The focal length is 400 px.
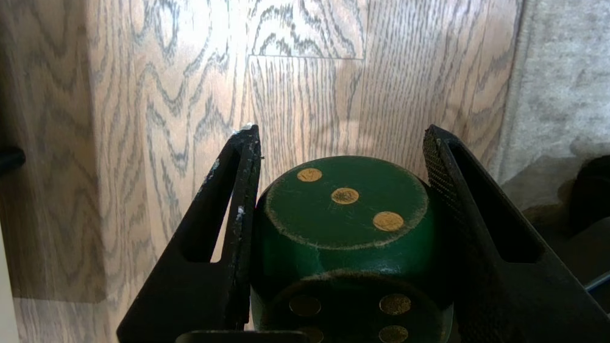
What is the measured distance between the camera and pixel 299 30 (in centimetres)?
43.2

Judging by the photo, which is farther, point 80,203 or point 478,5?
point 80,203

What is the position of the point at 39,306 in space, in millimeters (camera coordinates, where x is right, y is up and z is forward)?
(-377, -191, 573)

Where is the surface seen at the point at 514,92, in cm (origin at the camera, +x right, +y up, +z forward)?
(23.8, 9.0, 44.7)

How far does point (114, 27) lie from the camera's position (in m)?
0.432

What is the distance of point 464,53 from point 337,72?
0.143 meters

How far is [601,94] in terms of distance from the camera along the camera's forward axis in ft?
1.457

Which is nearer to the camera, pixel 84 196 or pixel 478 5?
pixel 478 5

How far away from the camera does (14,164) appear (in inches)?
18.66

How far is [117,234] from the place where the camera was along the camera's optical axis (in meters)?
0.531

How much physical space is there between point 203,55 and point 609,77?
45.6cm

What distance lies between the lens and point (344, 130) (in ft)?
1.549

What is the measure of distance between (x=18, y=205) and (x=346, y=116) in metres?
0.437

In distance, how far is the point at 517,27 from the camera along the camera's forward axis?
1.402 ft

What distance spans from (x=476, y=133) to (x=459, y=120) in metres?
0.027

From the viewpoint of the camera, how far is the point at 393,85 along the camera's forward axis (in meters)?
0.452
